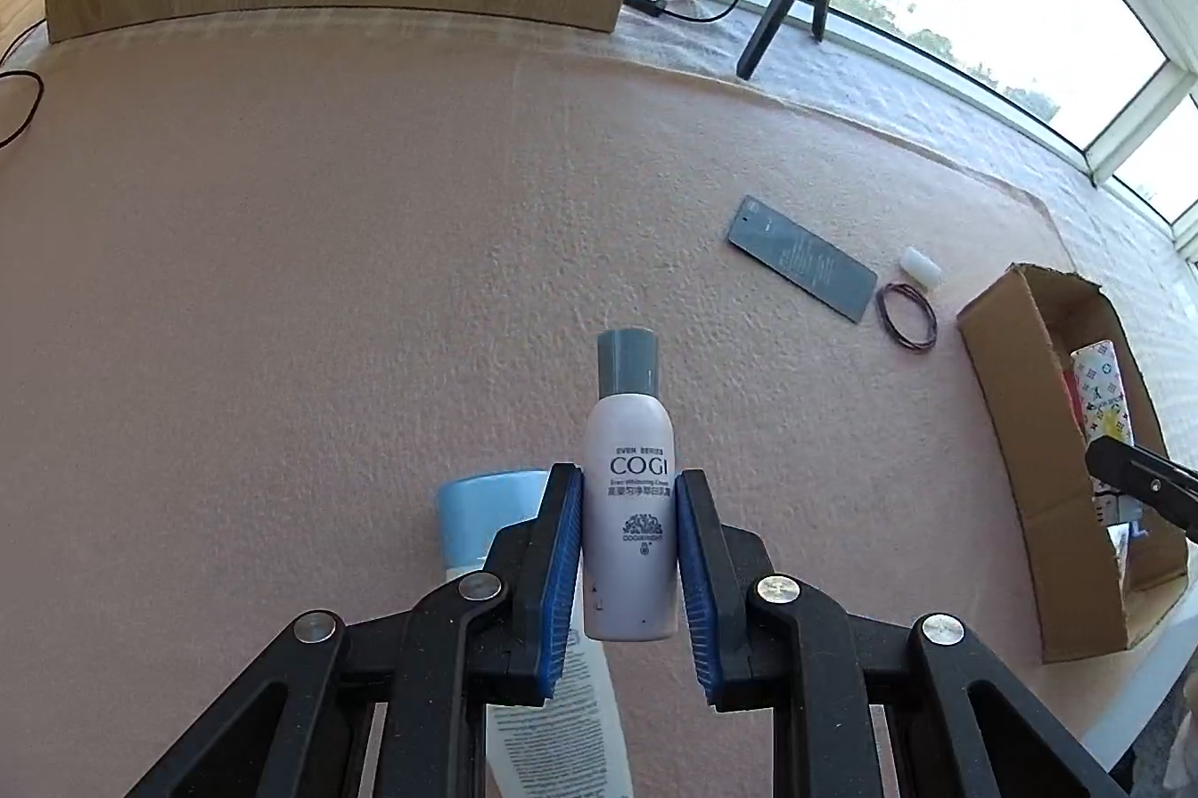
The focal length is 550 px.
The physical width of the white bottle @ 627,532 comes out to 19 millimetres.
